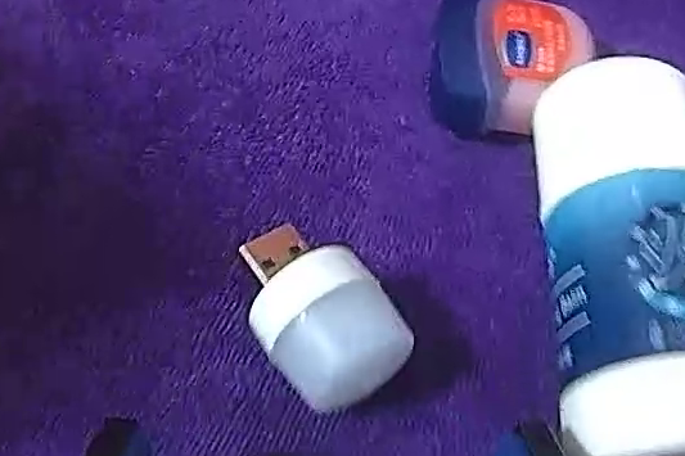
1. If the camera turned toward the white-and-blue bottle at (652, 263) and badly overshot, from which edge of the view would the white-and-blue bottle at (652, 263) leave, right or left?
left
2. In normalised coordinates running from -1 at the left edge to +1 at the right edge, is the little blue Vaseline tub at (504, 58)'s horizontal coordinate negative or positive?
positive
